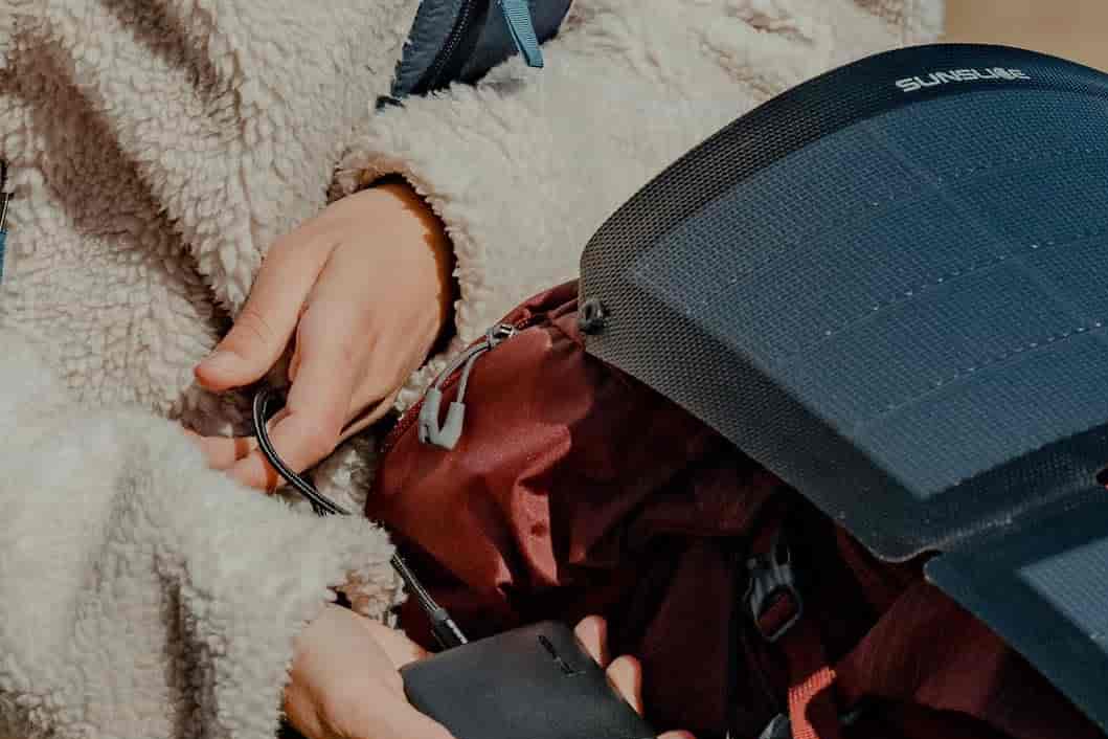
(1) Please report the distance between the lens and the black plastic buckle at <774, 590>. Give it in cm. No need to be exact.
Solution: 94 cm
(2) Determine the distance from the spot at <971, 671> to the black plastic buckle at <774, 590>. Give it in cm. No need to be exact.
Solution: 10 cm
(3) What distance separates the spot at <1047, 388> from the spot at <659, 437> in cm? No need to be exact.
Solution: 17 cm
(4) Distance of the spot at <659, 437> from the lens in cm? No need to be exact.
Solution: 100 cm
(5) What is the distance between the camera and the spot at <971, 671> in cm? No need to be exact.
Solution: 87 cm
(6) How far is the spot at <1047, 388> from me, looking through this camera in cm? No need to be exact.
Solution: 90 cm
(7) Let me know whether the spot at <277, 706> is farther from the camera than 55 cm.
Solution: Yes
